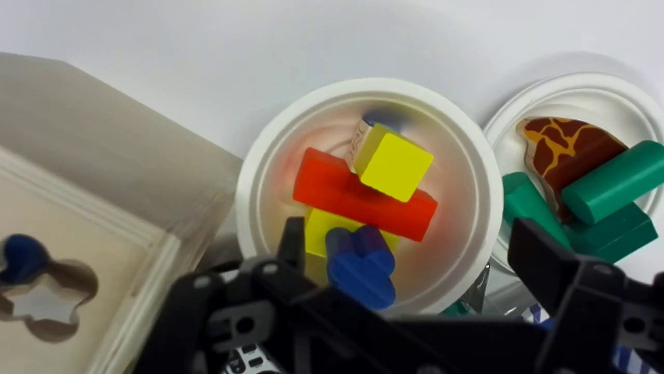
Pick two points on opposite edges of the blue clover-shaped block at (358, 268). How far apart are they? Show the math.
Real size ≈ 3.6 cm
Opposite edges: (327, 270), (393, 267)
Size in the image = sqrt((393 - 327)^2 + (270 - 267)^2) = 66 px
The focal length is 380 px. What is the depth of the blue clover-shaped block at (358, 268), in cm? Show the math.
Distance from the camera = focal length * real size / size in the image = 380 * 3.6 / 66 = 20.7 cm
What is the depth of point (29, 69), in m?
0.20
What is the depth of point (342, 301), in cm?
9.3
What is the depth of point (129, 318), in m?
0.14
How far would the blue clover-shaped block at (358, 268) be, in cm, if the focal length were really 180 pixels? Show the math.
Distance from the camera = focal length * real size / size in the image = 180 * 3.6 / 66 = 9.8 cm
